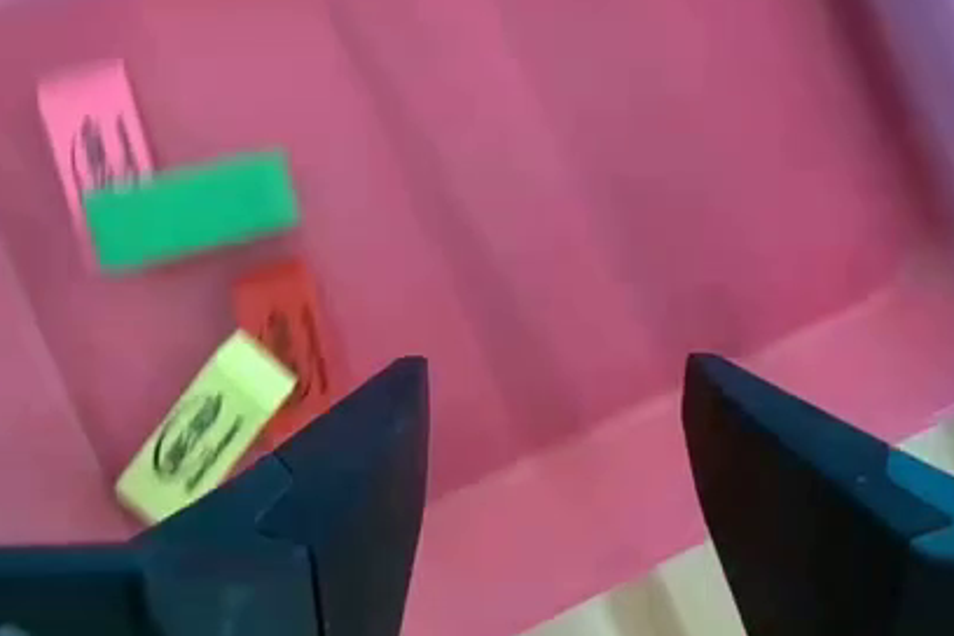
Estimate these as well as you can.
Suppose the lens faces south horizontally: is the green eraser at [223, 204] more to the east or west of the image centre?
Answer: east
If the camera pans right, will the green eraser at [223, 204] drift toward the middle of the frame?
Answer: no
